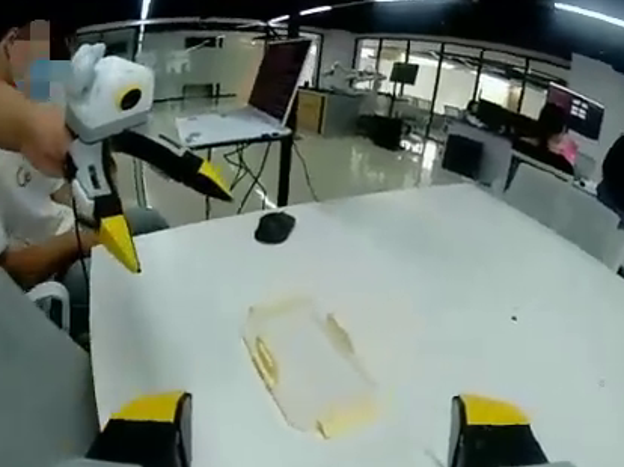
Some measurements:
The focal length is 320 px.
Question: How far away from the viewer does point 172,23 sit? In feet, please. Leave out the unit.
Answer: 14.4

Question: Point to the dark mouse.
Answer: 276,226

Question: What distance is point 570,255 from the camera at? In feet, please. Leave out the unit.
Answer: 2.3

